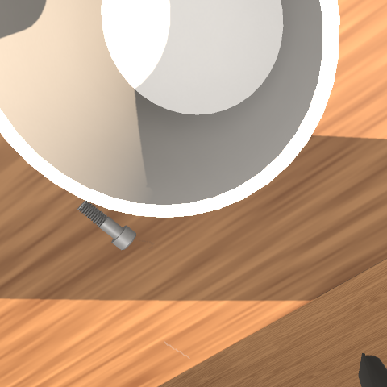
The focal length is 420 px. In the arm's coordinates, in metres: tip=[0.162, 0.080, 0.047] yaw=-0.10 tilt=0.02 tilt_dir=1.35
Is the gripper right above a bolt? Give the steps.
Bolt: at (109, 225)
Where the gripper would land: (203, 194)
Offset right in the picture ≈ -0.039 m
Offset up in the picture ≈ -0.012 m
Picture right, in the arm's axes = (cos(yaw), sin(yaw)) = (cos(-0.10), sin(-0.10)) = (0.995, -0.100)
Picture up, in the arm's axes = (-sin(yaw), cos(yaw)) = (0.100, 0.995)
Move = offset right * picture right + offset up * picture up = -0.039 * (0.995, -0.100) + (-0.012) * (0.100, 0.995) = (-0.040, -0.008) m
New position = tip + move = (0.162, 0.080) + (-0.040, -0.008) = (0.122, 0.072) m
Distance to move = sqrt((-0.040)^2 + (-0.008)^2) = 0.041 m
Lined up (within 0.02 m)? 0.041 >= 0.02, so no
